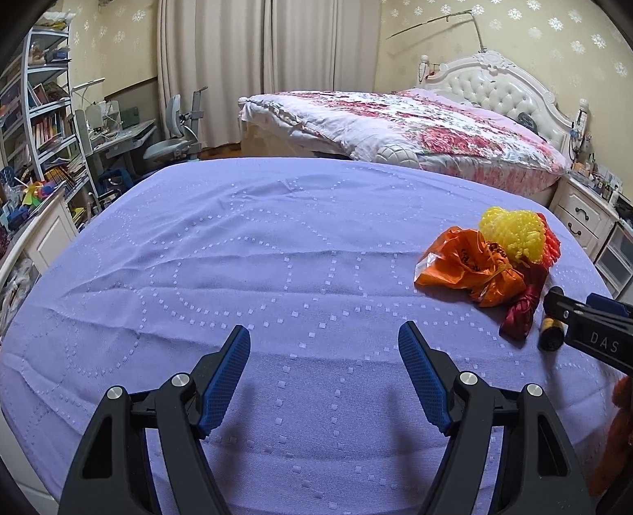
From where the picture was taken, the point at <214, 82> is about 1889 mm away.
The point at <154, 253> and the point at <214, 82> sit about 2563 mm from each other.
The point at <216, 116> sits 2144 mm from the camera.
Looking at the point at <133, 212> and the point at <384, 384>, the camera sits closer to the point at <384, 384>.
In this photo, of the point at <154, 253> and the point at <263, 390>, the one closer to the camera is the point at <263, 390>.
The range from the camera to the point at <373, 204> is 273 mm.
In the real scene, the point at <133, 212> and the point at <384, 384> are separated by 354 mm, point to point.
